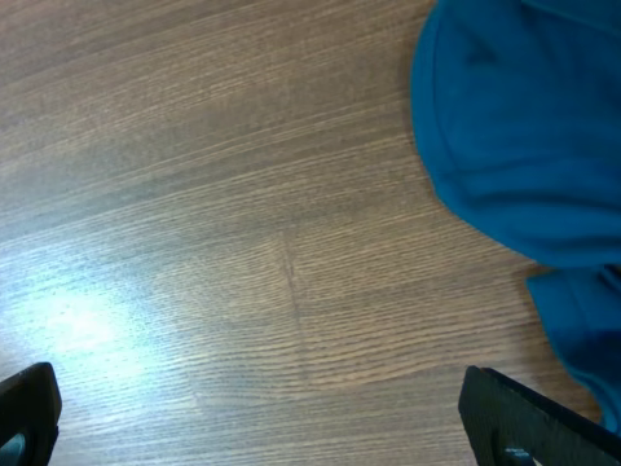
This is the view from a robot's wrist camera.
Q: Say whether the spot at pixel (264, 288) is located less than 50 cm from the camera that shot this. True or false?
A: True.
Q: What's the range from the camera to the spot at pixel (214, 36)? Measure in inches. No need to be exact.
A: 12 in.
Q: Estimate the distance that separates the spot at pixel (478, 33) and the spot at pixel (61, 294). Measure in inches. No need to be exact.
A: 13 in.
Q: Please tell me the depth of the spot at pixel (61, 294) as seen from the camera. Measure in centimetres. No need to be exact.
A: 29 cm.
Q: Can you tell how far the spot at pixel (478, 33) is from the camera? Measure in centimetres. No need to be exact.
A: 25 cm.
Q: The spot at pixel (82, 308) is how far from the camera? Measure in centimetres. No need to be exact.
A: 28 cm.
